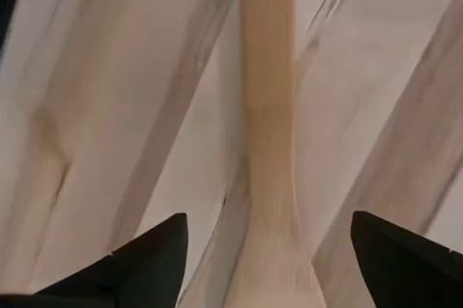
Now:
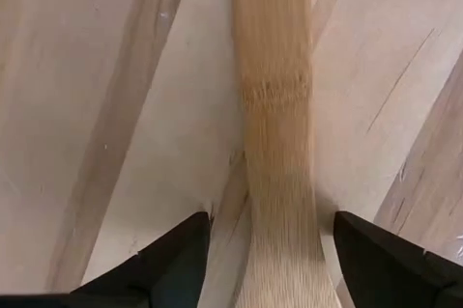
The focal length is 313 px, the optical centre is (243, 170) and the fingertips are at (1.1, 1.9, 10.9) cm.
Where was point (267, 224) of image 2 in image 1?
[261, 207]
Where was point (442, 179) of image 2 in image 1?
[392, 177]
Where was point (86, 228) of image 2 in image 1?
[140, 198]
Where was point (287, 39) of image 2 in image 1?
[277, 79]
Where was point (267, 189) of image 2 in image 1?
[262, 182]
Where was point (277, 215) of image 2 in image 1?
[268, 201]
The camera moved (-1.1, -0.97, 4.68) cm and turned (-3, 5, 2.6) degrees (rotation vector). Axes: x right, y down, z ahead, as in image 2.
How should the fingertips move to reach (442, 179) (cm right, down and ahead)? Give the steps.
In image 1: (392, 177)
Lens distortion: small
With the camera's turn undone = (392, 177) rotated by (3, -5, -2.6) degrees = (360, 155)
Parallax in x = 360 - 442 = -82 px
Pixels from centre = 360 - 243 = 117 px
Depth = (focal length * move right - pixels from centre * move ahead) / parallax = (313 * (-1.1) - 117 * 4.68) / (-82) = (-344.3 - 547.56) / (-82) = -891.86 / (-82) = 10.9 cm
Right of the camera = (x - centre x) * depth / focal length = (442 - 243) * 10.9 / 313 = 6.9 cm
Down from the camera = (y - centre y) * depth / focal length = (179 - 170) * 10.9 / 313 = 0.3 cm
From the fingertips = (right, down, depth) - fingertips = (6.9, 0.3, 10.9) - (1.1, 1.9, 10.9) = (5.8, -1.6, 0.0) cm
If I closed now, would that point be between the fingertips? no
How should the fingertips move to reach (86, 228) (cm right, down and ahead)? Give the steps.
In image 1: (140, 198)
Lens distortion: small
With the camera's turn undone = (140, 198) rotated by (3, -5, -2.6) degrees = (110, 188)
Parallax in y = 188 - 228 = -40 px
Pixels from centre = 188 - 170 = 18 px
Depth = (focal length * move down - pixels from centre * move ahead) / parallax = (313 * (-0.97) - 18 * 4.68) / (-40) = (-303.61 - 84.24) / (-40) = -387.85 / (-40) = 9.7 cm
Right of the camera = (x - centre x) * depth / focal length = (86 - 243) * 9.7 / 313 = -4.9 cm
Down from the camera = (y - centre y) * depth / focal length = (228 - 170) * 9.7 / 313 = 1.8 cm
From the fingertips = (right, down, depth) - fingertips = (-4.9, 1.8, 9.7) - (1.1, 1.9, 10.9) = (-6.0, -0.1, -1.2) cm
If I closed now, would that point be between the fingertips? no
